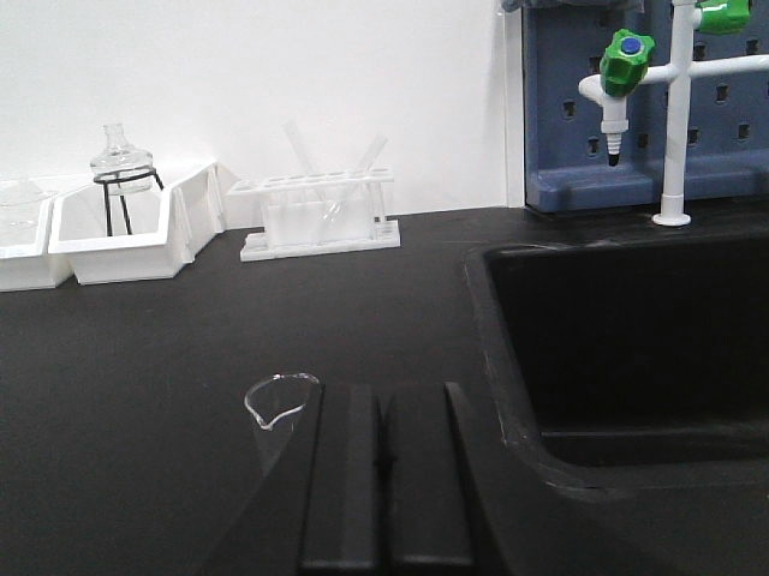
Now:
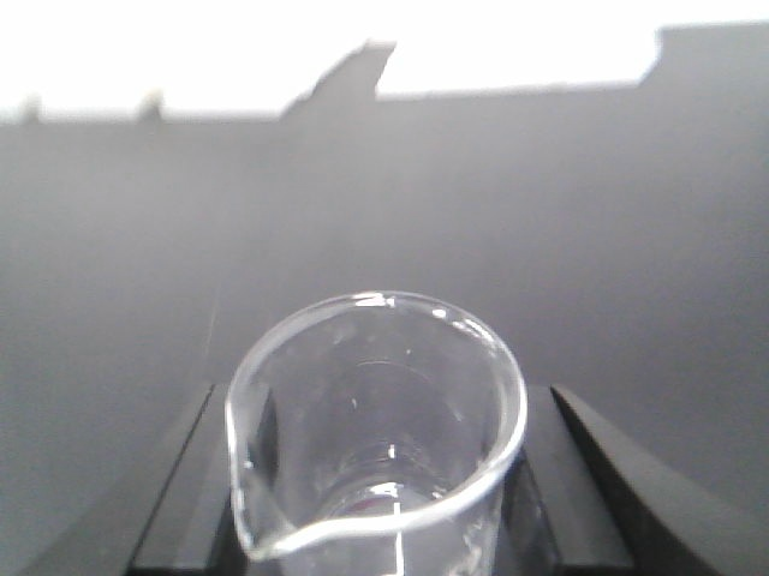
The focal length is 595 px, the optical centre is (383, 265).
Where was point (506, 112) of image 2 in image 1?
[319, 254]
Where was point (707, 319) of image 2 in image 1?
[416, 334]
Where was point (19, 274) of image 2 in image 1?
out of view
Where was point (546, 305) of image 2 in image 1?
[345, 339]
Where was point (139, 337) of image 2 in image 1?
[112, 387]
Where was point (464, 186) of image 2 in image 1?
[298, 294]
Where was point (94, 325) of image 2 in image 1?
[76, 388]
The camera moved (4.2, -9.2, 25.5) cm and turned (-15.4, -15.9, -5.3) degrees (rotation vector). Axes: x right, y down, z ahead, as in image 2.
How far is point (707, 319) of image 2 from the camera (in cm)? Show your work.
Same point in image 1: (416, 334)
Lens distortion: small
With the camera's turn undone = (416, 334) rotated by (15.4, 15.9, 5.3) degrees = (591, 183)
Shift in y = 183 - 319 = -136 px
Pixels from centre = 183 - 265 = -82 px
Depth = (focal length * move down - pixels from centre * move ahead) / shift = (595 * (-9.2) - (-82) * 25.5) / (-136) = (-5474 - (-2091)) / (-136) = -3383 / (-136) = 24.9 cm
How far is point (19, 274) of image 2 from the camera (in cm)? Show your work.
Same point in image 1: out of view, so can't triangulate
Depth: about 38.4 cm
